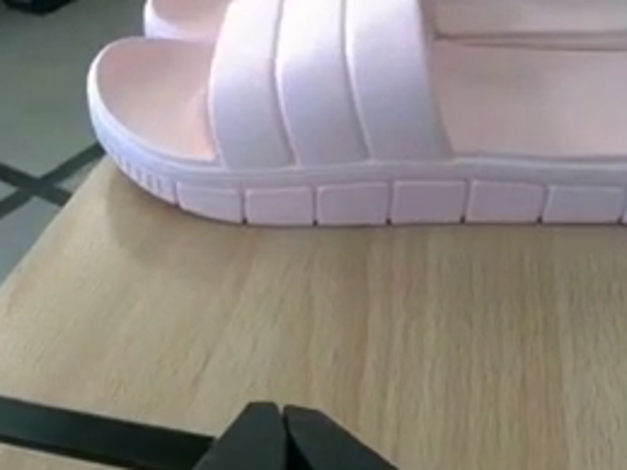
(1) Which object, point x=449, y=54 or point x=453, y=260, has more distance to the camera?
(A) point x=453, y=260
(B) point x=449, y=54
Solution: (B)
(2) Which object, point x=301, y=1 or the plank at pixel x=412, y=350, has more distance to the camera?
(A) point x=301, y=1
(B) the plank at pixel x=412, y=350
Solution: (A)
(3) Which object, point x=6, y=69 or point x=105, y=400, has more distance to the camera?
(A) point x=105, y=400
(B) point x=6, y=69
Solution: (B)
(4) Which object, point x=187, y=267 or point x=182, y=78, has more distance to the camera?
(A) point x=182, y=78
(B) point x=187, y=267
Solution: (A)
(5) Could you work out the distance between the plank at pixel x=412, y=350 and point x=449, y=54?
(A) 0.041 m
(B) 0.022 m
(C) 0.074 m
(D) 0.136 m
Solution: (D)
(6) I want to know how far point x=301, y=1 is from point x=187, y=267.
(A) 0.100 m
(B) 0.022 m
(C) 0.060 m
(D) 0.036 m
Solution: (A)
